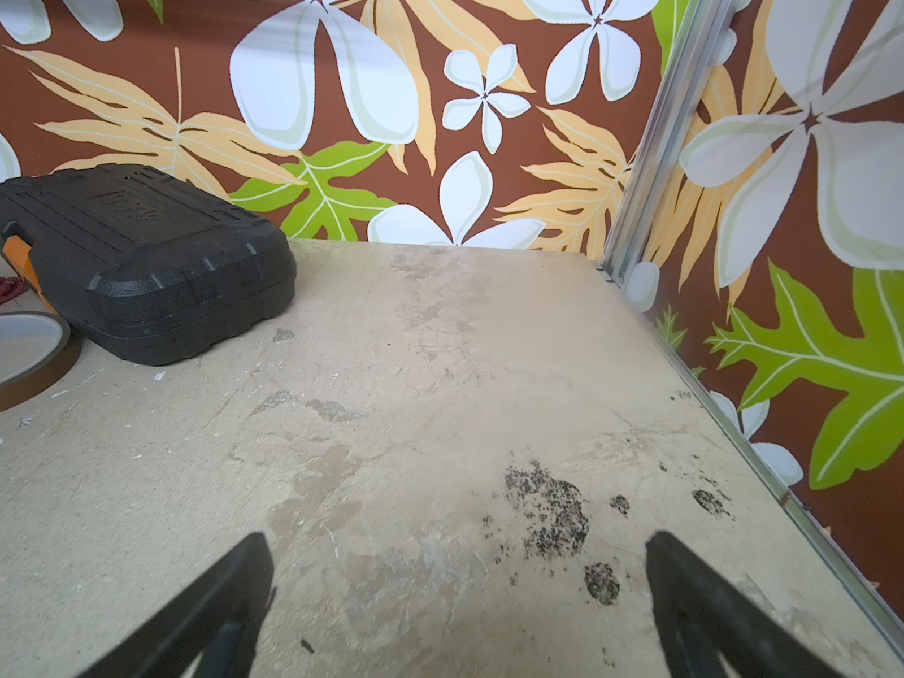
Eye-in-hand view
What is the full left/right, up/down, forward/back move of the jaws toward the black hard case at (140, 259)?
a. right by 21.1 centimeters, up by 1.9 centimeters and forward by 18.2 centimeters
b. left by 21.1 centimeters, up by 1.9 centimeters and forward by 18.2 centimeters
b.
